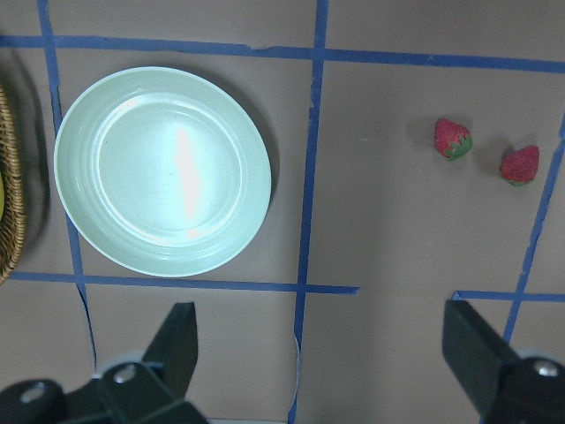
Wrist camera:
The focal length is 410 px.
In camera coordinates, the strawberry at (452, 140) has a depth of 36.5 cm.
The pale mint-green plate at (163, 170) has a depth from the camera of 39.6 cm.
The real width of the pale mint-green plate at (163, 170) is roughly 19.6 cm.
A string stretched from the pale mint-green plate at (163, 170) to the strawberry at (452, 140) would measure 26.8 cm.
